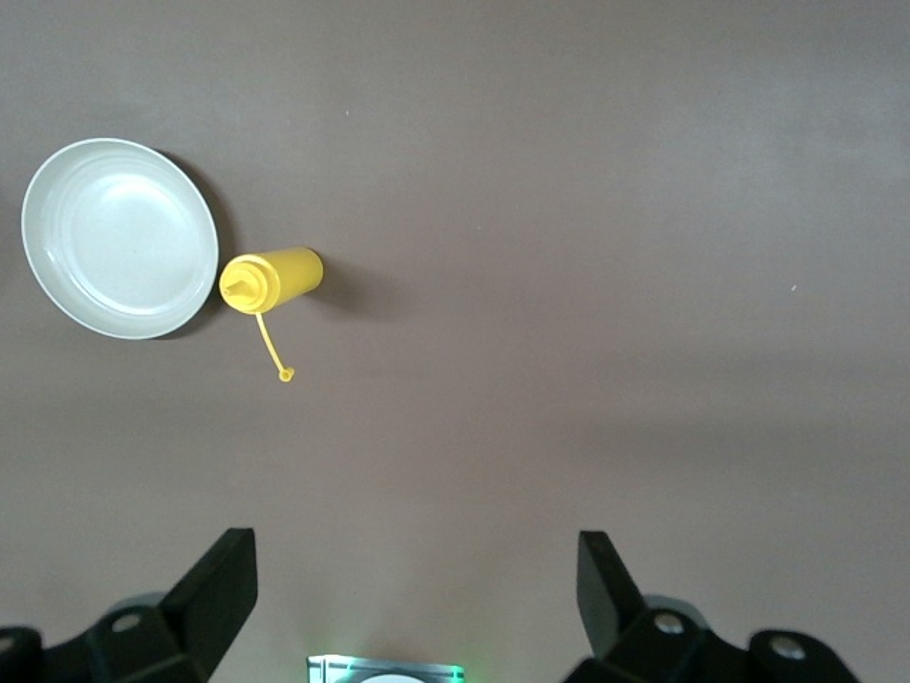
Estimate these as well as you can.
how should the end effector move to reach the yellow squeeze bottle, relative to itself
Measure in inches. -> 5.6 in left, 3.0 in up, 10.7 in forward
